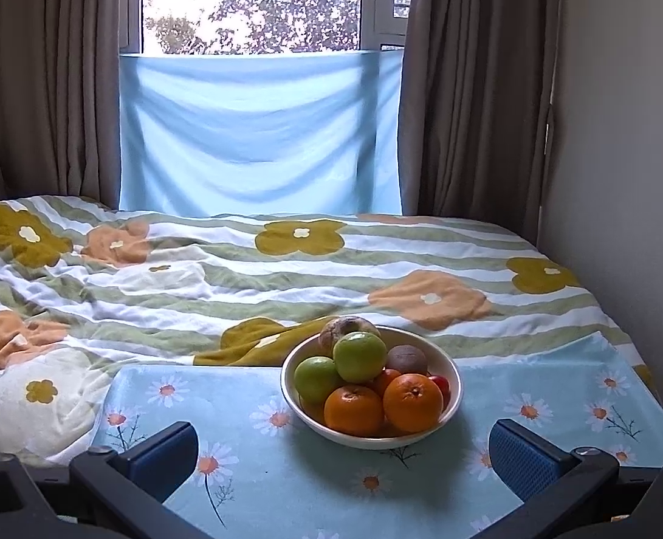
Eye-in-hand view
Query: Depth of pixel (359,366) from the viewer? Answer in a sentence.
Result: The distance from the camera to pixel (359,366) is 0.44 meters.
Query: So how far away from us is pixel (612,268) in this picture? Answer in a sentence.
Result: Along the camera's viewing axis, pixel (612,268) is 1.16 meters out.
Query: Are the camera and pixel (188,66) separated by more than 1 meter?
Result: yes
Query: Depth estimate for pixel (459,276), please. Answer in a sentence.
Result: Judging by eye, pixel (459,276) is 1.17 meters from the camera.
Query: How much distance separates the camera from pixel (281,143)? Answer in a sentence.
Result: Seen from the camera, pixel (281,143) lies at a depth of 1.71 meters.
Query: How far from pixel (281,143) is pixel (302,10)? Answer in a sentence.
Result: The estimated distance from pixel (281,143) to pixel (302,10) is 0.54 meters.
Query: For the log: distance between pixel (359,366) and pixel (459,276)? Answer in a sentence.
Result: Going straight from pixel (359,366) to pixel (459,276) covers 0.80 meters.
